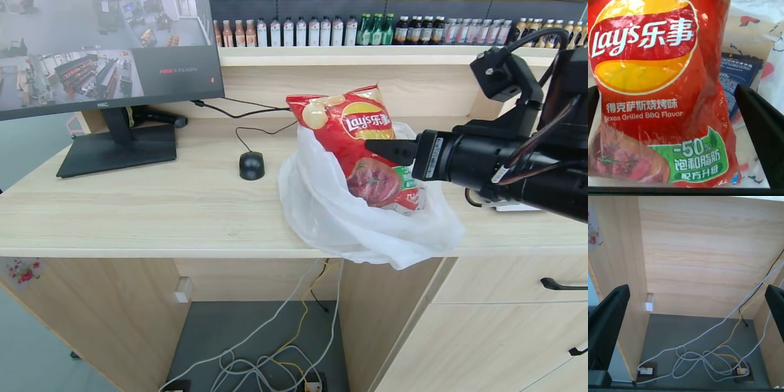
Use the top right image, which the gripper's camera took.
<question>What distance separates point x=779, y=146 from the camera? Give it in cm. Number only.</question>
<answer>8.8</answer>
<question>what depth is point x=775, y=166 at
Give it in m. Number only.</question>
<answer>0.091</answer>
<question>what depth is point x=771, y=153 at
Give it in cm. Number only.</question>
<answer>9.4</answer>
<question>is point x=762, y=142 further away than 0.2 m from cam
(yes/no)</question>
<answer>no</answer>
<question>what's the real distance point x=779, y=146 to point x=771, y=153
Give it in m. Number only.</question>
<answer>0.008</answer>
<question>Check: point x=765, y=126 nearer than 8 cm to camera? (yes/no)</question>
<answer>no</answer>
